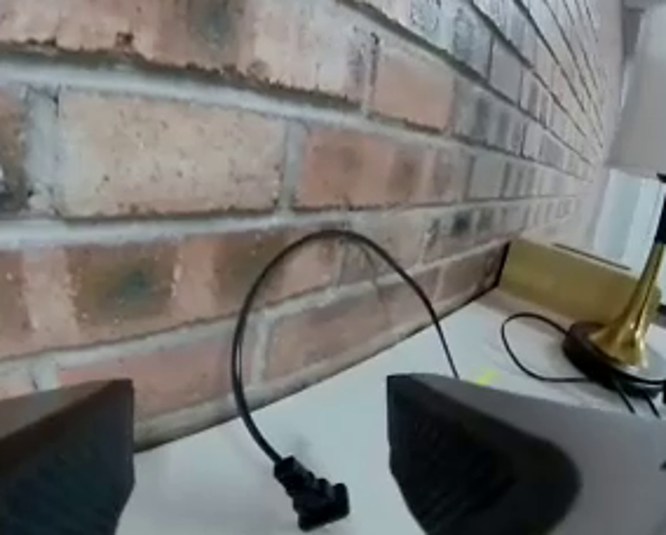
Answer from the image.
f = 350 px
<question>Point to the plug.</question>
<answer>column 313, row 493</answer>
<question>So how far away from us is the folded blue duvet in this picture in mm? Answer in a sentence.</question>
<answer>I don't see the folded blue duvet anywhere in the frame.</answer>
